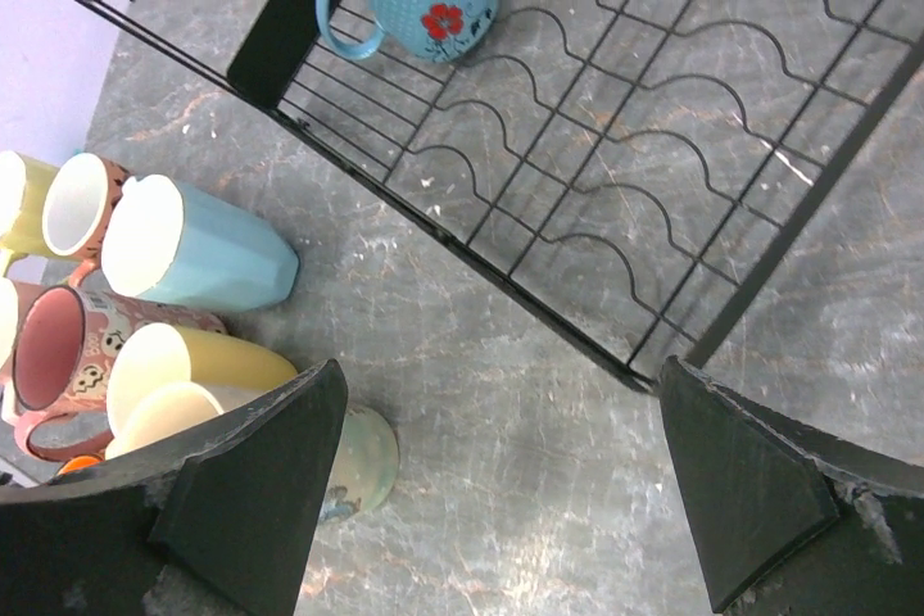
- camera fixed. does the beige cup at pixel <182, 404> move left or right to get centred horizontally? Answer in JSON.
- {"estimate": "right"}
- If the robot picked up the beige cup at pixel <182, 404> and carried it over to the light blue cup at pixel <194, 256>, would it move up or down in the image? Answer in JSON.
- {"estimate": "up"}
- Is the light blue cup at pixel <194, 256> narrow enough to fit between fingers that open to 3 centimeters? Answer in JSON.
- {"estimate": false}
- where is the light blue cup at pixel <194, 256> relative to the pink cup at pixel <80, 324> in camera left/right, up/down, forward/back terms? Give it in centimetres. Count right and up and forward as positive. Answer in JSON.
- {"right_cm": 8.2, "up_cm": 4.4, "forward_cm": -1.0}
